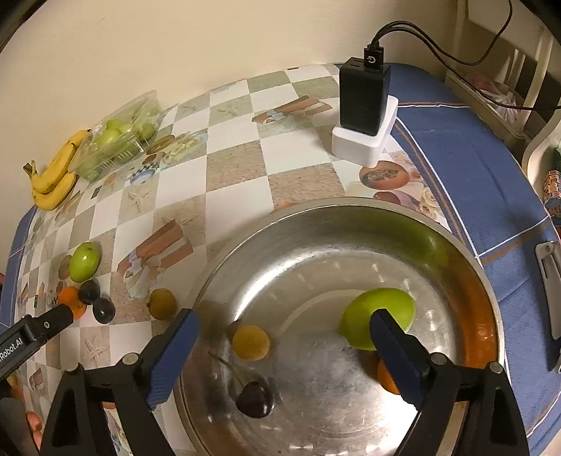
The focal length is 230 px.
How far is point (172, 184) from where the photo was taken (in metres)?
0.246

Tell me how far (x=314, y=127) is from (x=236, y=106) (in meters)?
0.128

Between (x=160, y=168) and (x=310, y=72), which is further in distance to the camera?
(x=310, y=72)

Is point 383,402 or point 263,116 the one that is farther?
point 263,116

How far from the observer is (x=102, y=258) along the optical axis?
220 mm

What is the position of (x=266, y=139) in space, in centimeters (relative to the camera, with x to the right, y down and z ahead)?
(-1.6, -10.3, 25.3)

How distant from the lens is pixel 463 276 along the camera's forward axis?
125 mm

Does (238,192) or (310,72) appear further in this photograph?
(310,72)

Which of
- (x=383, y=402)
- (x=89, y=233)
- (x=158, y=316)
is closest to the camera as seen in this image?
(x=383, y=402)

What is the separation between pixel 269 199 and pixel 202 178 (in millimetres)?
86

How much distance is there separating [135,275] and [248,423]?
0.573 feet

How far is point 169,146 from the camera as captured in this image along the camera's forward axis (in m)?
0.289

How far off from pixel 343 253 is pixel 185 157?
0.730ft

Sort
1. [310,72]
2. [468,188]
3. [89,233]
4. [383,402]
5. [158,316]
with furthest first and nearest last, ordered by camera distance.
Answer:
1. [310,72]
2. [89,233]
3. [468,188]
4. [158,316]
5. [383,402]

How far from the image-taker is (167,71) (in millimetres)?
302

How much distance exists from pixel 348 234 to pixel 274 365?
111mm

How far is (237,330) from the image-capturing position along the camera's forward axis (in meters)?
0.146

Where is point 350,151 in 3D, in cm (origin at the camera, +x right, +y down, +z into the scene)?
(6.7, -7.6, 20.9)

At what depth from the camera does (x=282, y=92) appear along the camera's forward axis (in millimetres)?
300

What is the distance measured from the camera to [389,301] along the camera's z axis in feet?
0.393

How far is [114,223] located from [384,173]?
0.319 meters

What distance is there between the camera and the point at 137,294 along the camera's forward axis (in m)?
0.188

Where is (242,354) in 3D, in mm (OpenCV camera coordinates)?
(-26, 84, 136)
